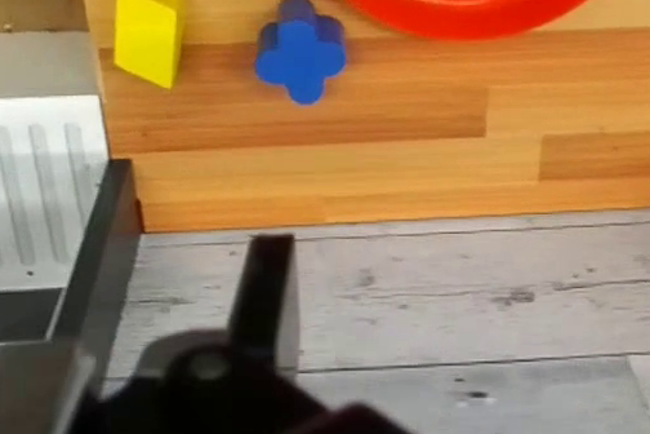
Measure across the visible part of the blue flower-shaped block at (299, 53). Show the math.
Physical size ≈ 4.0 cm
Opposite edges: (277, 87), (325, 16)
Size in the image = √((325 - 277)² + (87 - 16)²) = 86 px
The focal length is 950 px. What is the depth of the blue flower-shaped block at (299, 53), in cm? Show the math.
Depth = focal length × physical size / size in the image = 950 × 4.0 / 86 = 44.2 cm
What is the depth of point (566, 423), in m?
0.389
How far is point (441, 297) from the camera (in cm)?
46.7
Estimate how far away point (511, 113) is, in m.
0.505
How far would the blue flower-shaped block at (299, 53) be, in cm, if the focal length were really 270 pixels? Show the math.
Depth = focal length × physical size / size in the image = 270 × 4.0 / 86 = 12.6 cm
